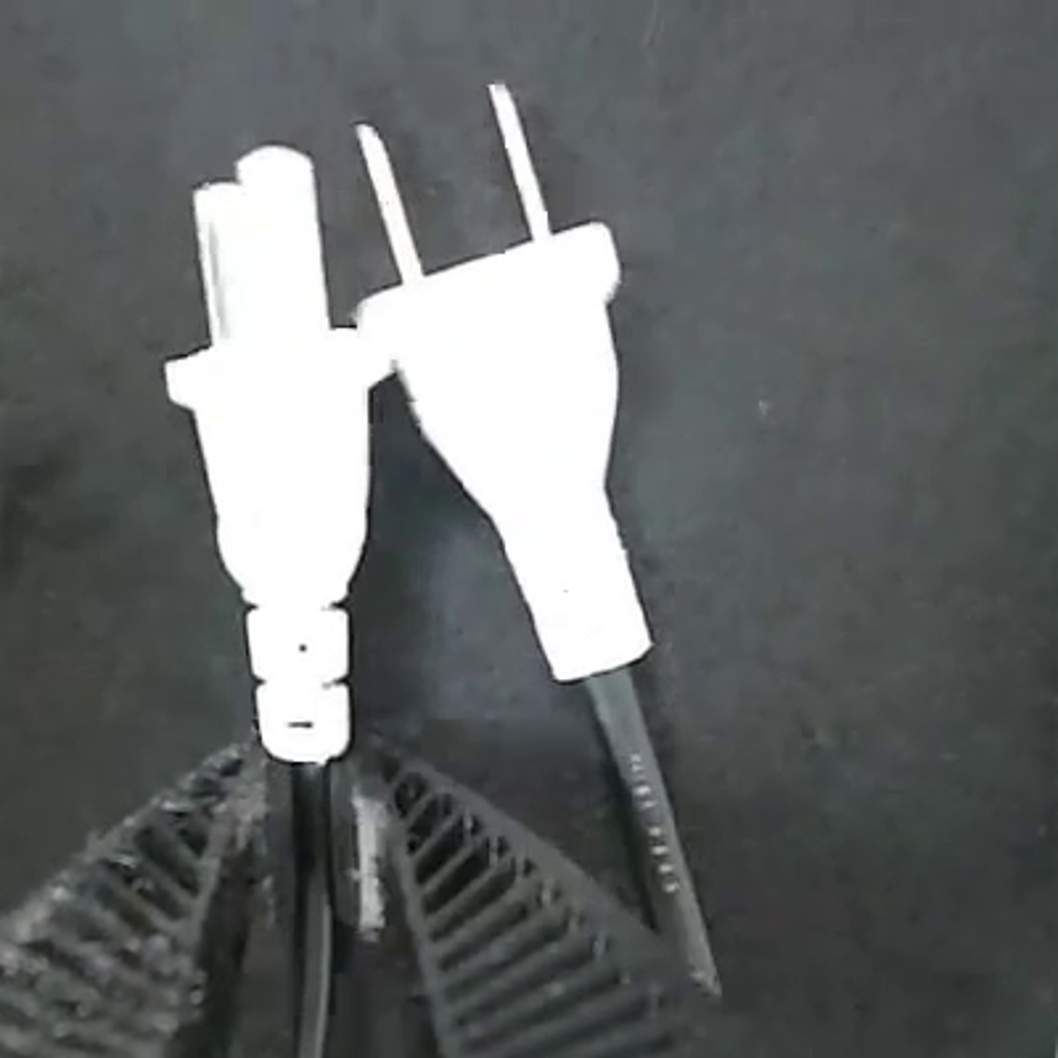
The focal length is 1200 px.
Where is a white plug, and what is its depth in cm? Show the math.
Pixel: (501, 342)
Edge pixels: (426, 434), (608, 332)
Apparent size = √((608 - 426)² + (434 - 332)²) = 209 px
Physical size ≈ 2.1 cm
Distance = focal length · physical size / apparent size = 1200 · 2.1 / 209 = 12.1 cm
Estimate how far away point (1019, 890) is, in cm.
12.5
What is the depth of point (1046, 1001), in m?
0.126
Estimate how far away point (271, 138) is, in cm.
12.3
